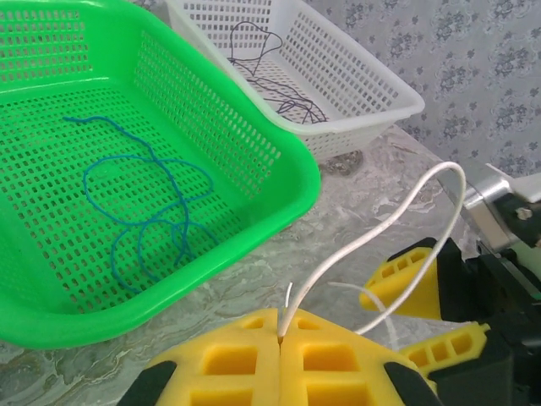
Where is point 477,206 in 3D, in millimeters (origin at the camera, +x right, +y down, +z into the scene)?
(98, 2, 159)

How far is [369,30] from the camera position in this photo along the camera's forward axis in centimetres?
64.8

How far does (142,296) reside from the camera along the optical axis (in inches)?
7.26

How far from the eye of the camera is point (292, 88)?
0.565m

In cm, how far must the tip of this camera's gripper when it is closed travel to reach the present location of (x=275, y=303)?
22.6

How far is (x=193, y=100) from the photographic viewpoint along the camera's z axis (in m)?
0.375

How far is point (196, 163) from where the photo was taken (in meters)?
0.387

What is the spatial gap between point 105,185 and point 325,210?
0.811 feet

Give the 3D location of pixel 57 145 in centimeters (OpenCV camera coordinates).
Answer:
(-22.9, -6.1, 34.6)

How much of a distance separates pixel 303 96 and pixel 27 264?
1.486 ft

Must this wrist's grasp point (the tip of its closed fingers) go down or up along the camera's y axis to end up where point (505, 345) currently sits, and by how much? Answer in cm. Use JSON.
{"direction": "down", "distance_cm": 3.0}

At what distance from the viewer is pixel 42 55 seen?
1.233ft

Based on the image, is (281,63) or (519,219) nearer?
(519,219)

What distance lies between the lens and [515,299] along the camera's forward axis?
0.168m

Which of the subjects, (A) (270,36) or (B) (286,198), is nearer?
(B) (286,198)

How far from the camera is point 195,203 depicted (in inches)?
13.79

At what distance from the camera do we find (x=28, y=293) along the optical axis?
227 millimetres

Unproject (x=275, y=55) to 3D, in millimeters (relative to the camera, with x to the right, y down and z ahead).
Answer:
(1, -274, 612)

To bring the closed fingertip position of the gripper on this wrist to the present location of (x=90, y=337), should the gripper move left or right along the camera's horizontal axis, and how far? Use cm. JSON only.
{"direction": "left", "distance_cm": 9.3}

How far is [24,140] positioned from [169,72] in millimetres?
168

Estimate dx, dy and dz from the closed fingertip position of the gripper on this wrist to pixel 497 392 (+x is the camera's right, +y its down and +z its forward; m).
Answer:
(0.101, 0.052, 0.058)

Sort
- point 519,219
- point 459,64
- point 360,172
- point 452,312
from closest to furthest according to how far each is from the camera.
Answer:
1. point 519,219
2. point 452,312
3. point 360,172
4. point 459,64

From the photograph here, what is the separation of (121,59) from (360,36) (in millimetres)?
469

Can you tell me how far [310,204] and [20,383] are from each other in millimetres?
237

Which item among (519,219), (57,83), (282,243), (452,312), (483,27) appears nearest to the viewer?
(519,219)

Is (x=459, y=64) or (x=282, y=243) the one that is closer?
(x=282, y=243)

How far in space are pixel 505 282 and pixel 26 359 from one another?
0.309 meters
